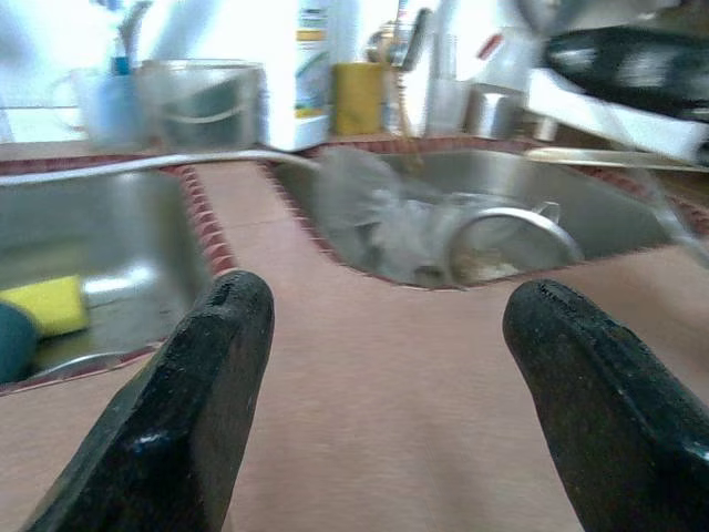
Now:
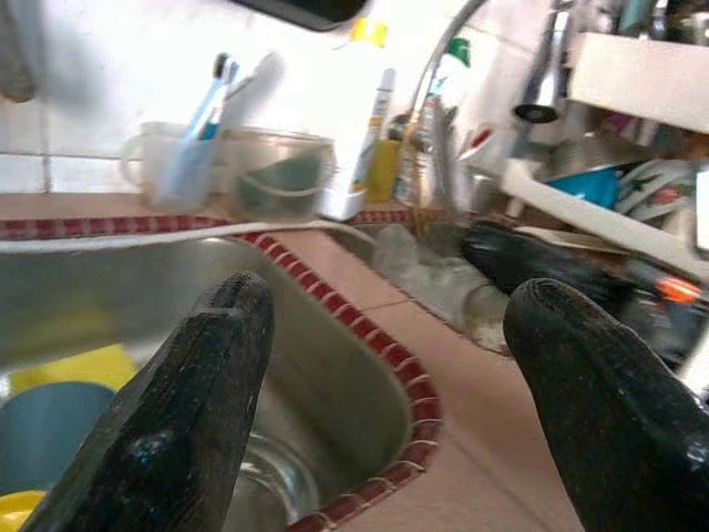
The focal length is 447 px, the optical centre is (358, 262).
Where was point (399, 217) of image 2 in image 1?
[379, 148]
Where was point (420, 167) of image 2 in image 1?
[401, 89]
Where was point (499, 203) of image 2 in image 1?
[526, 125]
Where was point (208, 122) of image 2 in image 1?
[114, 56]
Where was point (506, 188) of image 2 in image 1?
[534, 107]
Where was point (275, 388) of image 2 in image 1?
hidden
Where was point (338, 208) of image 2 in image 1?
[283, 138]
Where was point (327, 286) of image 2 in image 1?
[207, 205]
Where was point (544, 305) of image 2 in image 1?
on the gripper
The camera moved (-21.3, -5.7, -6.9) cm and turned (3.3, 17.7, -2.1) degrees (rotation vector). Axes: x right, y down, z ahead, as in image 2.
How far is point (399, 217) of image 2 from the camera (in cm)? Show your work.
Match in image 1: (379, 148)
Lens distortion: small
Without the rotation = (379, 148) rotated by (-3.3, -17.7, 2.1) degrees = (243, 170)
Shift in x = 243 - 399 = -156 px
Pixels from centre = 243 - 358 = -115 px
Depth = (focal length * move right - pixels from centre * move ahead) / shift = (447 * (-21.3) - (-115) * (-6.9)) / (-156) = (-9521.1 - 793.5) / (-156) = -10314.6 / (-156) = 66.1 cm
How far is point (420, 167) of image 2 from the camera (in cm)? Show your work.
Match in image 1: (401, 89)
Lens distortion: small
Without the rotation = (401, 89) rotated by (-3.3, -17.7, 2.1) degrees = (268, 115)
Shift in x = 268 - 420 = -152 px
Pixels from centre = 268 - 358 = -90 px
Depth = (focal length * move right - pixels from centre * move ahead) / shift = (447 * (-21.3) - (-90) * (-6.9)) / (-152) = (-9521.1 - 621) / (-152) = -10142.1 / (-152) = 66.7 cm
